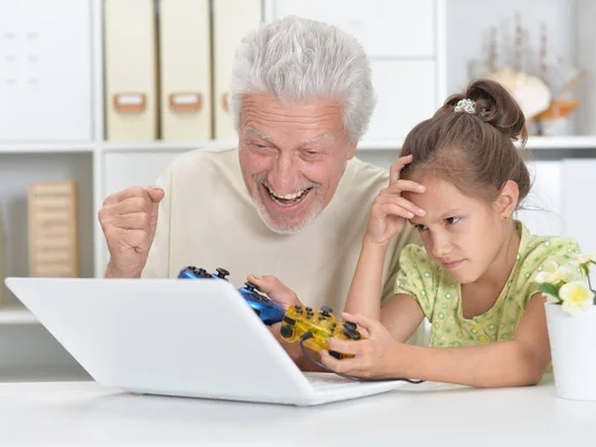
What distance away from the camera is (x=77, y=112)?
2.35 meters

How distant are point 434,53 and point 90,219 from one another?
1.09 meters

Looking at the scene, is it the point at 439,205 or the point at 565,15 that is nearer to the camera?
the point at 439,205

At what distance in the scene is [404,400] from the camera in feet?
2.93

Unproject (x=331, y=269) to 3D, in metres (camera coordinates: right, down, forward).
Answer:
(0.06, 0.08, 1.63)

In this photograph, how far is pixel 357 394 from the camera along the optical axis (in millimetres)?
896

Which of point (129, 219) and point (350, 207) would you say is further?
point (350, 207)

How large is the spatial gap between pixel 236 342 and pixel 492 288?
66cm

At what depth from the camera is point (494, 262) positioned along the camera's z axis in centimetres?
133

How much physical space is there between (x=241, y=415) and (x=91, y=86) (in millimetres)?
1668

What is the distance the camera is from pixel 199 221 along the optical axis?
5.49ft

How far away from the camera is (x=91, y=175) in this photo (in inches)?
105

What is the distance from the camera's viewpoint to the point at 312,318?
921 mm

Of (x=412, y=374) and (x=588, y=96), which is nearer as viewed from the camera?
(x=412, y=374)

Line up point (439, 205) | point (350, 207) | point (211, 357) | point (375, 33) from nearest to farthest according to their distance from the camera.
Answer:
point (211, 357) → point (439, 205) → point (350, 207) → point (375, 33)

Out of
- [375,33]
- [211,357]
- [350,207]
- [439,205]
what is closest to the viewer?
[211,357]

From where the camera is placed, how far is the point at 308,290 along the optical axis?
1.62 meters

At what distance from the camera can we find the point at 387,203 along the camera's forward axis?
4.25ft

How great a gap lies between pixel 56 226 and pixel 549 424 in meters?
1.81

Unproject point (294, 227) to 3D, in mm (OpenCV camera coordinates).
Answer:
(-7, 8, 1544)

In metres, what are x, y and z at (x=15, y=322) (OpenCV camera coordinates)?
(-0.72, 0.25, 2.32)

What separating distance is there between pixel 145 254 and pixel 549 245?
602mm

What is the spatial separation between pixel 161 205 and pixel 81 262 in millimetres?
1054
